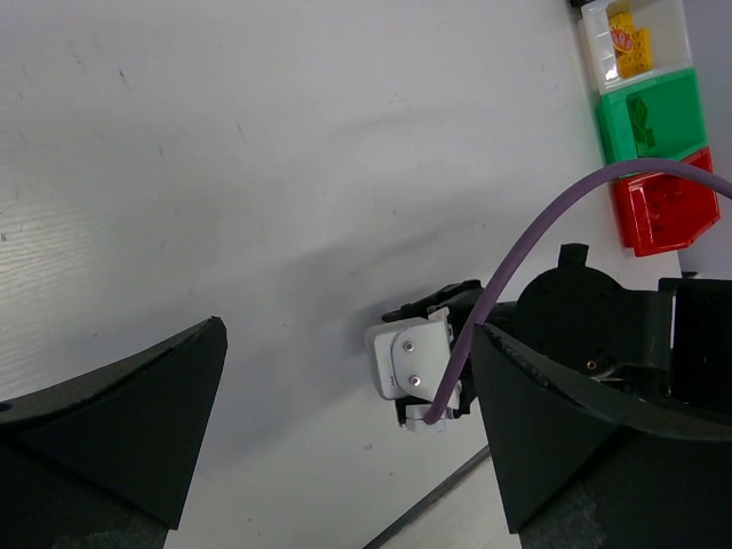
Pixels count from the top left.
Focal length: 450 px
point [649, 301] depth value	203 millimetres
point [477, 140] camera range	511 millimetres
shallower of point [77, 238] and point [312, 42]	point [77, 238]
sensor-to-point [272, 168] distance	370 millimetres
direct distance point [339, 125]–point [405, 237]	124 millimetres
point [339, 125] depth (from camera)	408 millimetres
